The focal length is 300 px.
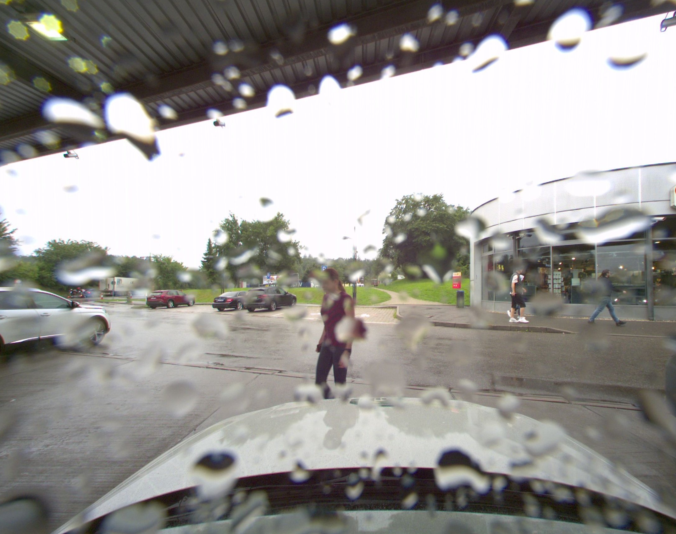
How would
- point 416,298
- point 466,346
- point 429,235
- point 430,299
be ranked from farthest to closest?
point 429,235, point 416,298, point 430,299, point 466,346

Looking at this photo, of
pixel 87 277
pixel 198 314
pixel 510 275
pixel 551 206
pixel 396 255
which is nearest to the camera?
pixel 510 275

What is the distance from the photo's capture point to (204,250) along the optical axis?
5021 cm

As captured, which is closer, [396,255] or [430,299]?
[430,299]

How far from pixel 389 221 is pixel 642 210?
106 ft

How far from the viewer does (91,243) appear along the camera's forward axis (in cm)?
6580

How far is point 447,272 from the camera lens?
4017 centimetres

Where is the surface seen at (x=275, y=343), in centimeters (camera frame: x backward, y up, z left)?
(-830, -204, 162)

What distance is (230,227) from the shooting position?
56349 millimetres

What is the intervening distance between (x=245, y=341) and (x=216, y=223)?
182 ft

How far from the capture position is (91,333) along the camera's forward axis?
9004 millimetres

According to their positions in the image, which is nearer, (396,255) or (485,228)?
(485,228)

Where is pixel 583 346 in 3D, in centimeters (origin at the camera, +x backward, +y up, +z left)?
(-655, -186, -583)

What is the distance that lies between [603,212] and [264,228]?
169ft

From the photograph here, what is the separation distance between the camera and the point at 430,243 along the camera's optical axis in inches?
1588

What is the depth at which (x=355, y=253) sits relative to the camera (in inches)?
924

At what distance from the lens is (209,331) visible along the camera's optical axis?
36.5 ft

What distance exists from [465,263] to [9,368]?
40470 millimetres

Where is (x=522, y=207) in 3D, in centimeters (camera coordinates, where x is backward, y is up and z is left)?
(-1260, 254, -806)

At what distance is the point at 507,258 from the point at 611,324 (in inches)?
476

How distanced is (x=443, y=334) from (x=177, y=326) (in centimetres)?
1031

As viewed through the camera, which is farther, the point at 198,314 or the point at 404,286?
the point at 404,286

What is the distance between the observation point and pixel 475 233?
15.8 m
